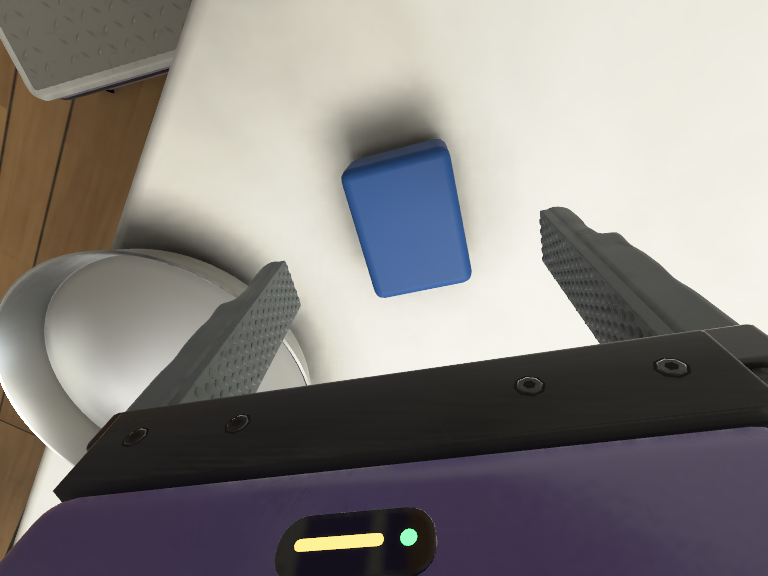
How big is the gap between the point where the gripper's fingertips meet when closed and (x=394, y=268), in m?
0.059

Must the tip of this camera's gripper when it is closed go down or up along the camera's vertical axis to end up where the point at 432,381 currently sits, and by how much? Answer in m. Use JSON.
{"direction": "down", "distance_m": 0.028}

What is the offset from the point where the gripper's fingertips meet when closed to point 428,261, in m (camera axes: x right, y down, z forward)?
(0.013, -0.003, 0.055)

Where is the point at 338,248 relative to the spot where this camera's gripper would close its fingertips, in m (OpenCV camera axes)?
(-0.043, -0.015, 0.099)

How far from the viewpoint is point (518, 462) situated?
0.054 m

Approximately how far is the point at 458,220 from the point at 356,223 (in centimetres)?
5.6

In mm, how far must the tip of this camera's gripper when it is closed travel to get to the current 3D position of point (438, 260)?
58

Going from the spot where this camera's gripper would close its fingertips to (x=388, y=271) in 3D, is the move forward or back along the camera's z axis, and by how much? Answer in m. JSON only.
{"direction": "forward", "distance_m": 0.060}

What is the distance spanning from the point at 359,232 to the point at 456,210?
0.055m

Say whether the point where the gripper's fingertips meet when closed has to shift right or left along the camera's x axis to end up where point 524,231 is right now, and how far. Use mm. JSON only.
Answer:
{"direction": "right", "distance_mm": 78}

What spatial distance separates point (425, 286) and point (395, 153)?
77 mm

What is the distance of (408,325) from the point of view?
1.007 feet

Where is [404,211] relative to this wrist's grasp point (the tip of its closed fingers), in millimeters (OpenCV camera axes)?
(-1, -30, 43)

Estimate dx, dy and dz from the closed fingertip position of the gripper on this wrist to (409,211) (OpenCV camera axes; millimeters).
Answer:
(2, -30, 43)

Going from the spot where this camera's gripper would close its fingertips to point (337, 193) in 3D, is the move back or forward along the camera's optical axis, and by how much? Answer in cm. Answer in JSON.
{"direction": "forward", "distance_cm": 8.2}

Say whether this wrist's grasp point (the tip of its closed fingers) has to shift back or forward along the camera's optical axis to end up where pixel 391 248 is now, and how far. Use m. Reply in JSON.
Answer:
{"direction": "forward", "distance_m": 0.053}

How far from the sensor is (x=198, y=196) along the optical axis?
27.5cm

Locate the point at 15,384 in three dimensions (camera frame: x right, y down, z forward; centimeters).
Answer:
(-28.4, 7.4, 32.2)

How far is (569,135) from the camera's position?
242 mm

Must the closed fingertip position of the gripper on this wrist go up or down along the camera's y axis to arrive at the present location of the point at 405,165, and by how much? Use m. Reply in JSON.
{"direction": "up", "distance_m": 0.052}
